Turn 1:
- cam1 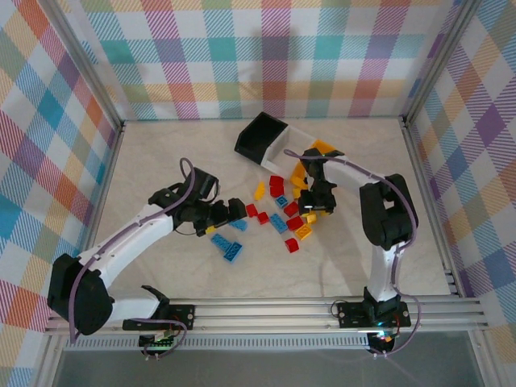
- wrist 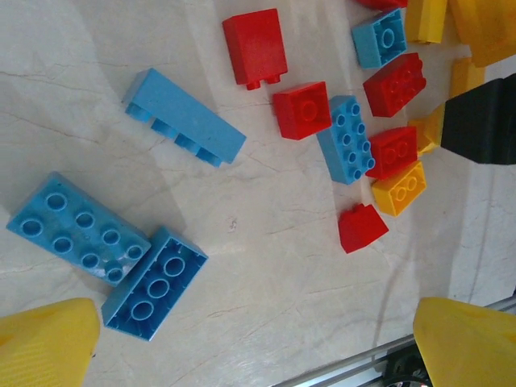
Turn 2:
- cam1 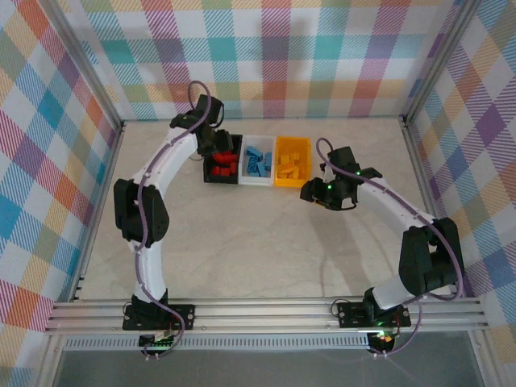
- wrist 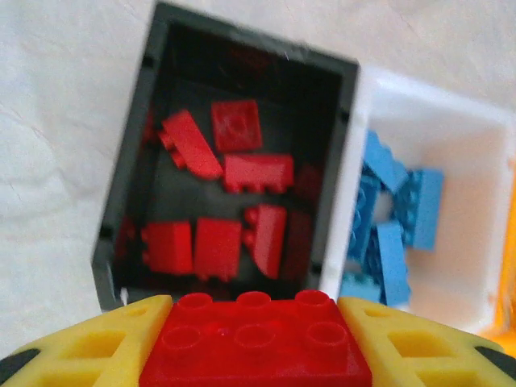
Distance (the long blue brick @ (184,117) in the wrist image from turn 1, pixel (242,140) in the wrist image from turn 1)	0.037 metres
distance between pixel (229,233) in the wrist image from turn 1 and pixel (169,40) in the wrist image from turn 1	0.132 metres
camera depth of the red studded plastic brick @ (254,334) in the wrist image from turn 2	0.068 metres
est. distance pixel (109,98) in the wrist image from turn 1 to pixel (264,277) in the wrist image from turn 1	0.173 metres
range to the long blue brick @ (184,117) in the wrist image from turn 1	0.164 metres
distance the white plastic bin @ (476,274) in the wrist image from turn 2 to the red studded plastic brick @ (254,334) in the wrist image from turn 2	0.206 metres
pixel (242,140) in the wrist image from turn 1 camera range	0.185 metres
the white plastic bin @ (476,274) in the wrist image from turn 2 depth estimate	0.209 metres
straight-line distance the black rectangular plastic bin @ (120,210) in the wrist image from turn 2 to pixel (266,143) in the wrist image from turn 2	0.128 metres
